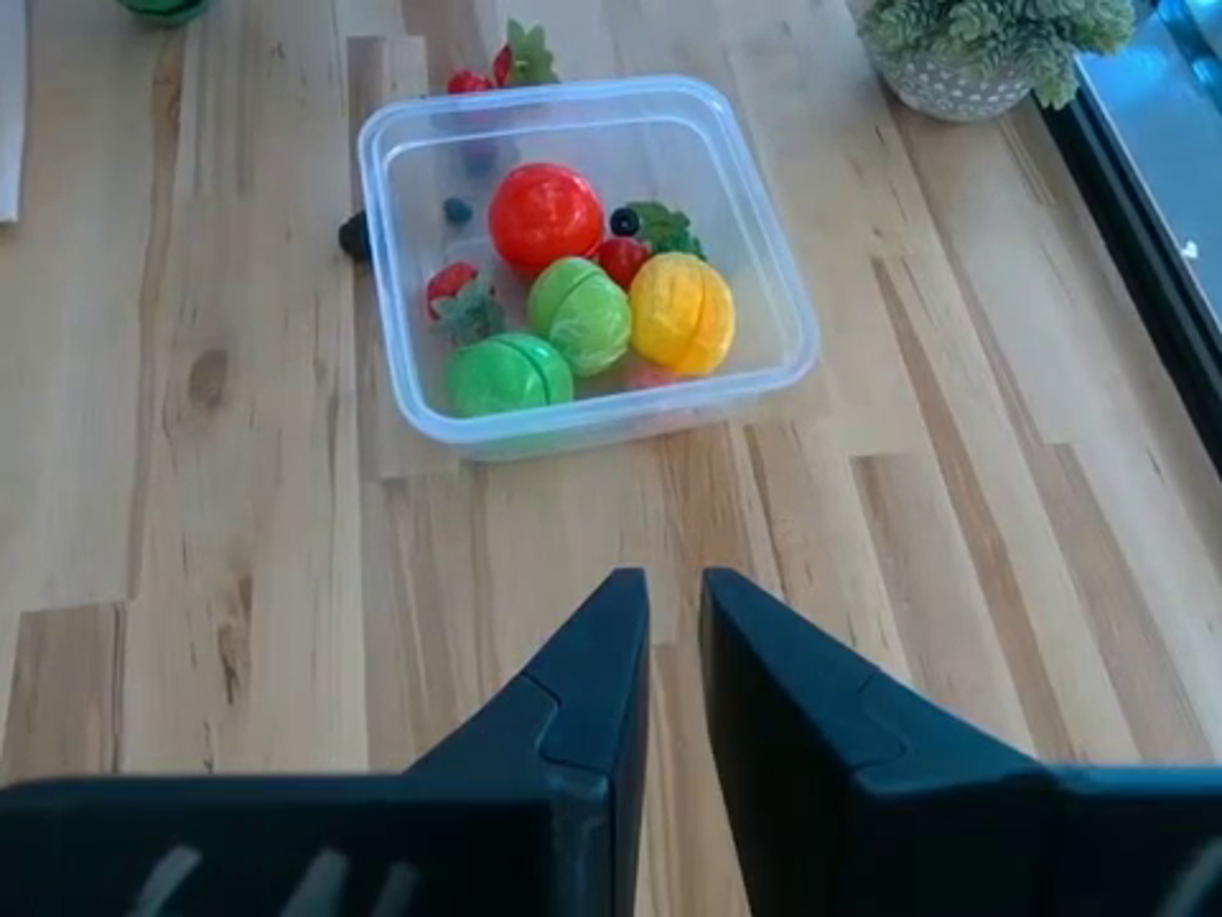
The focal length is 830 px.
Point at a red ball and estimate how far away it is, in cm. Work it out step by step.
Location: (543, 207)
Edge pixels: (493, 231), (597, 198)
Size in pixels = sqrt((597 - 493)^2 + (231 - 198)^2) = 109 px
Physical size ≈ 5.2 cm
Depth = focal length * physical size / size in pixels = 830 * 5.2 / 109 = 39.6 cm
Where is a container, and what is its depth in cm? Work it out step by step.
Location: (645, 131)
Edge pixels: (377, 292), (782, 232)
Size in pixels = sqrt((782 - 377)^2 + (292 - 232)^2) = 409 px
Physical size ≈ 18.5 cm
Depth = focal length * physical size / size in pixels = 830 * 18.5 / 409 = 37.5 cm
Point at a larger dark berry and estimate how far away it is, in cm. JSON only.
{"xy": [627, 225], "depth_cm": 40.3}
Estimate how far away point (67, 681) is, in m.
0.330
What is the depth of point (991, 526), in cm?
39.6
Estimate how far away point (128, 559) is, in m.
0.354
